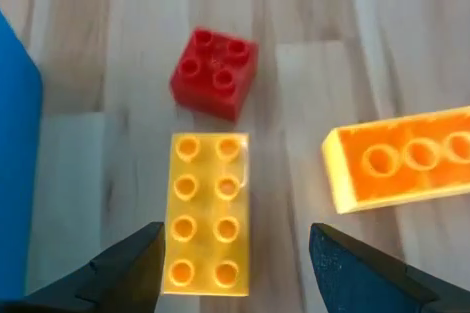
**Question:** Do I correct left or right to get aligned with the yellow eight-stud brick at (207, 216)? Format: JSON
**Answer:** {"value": "left"}

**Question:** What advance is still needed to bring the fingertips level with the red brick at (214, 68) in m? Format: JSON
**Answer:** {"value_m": 0.053}

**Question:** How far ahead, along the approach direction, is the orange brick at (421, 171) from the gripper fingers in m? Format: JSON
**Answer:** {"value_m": 0.020}

